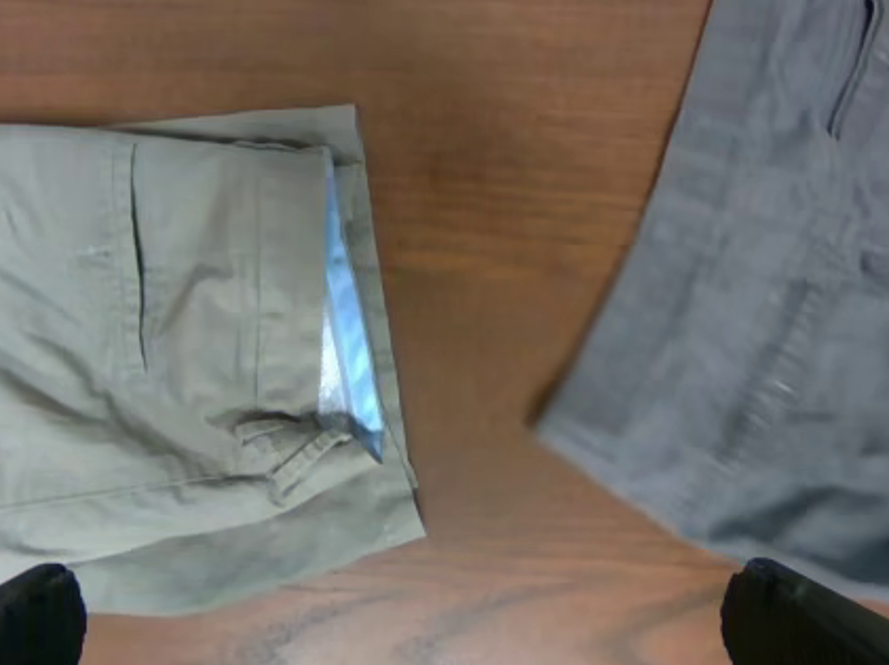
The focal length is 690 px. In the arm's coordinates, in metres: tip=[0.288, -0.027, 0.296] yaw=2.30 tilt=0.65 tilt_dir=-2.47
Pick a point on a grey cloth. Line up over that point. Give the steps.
Grey cloth: pixel (108, 442)
Where the gripper would land: (380, 514)
Offset right in the image ~ -0.142 m
Offset up in the image ~ 0.037 m
Image right, in the arm's axes = (cos(yaw), sin(yaw)) = (cos(2.30), sin(2.30)) = (-0.666, 0.746)
Image up, in the arm's axes = (-sin(yaw), cos(yaw)) = (-0.746, -0.666)
Move = offset right * image right + offset up * image up = -0.142 * (-0.666, 0.746) + 0.037 * (-0.746, -0.666) = (0.067, -0.131) m
Target = tip + move = (0.288, -0.027) + (0.067, -0.131) = (0.355, -0.158) m
Distance to move = sqrt(0.067**2 + (-0.131)**2) = 0.147 m
Lined up already (within 0.02 m)? 0.147 >= 0.02, so no
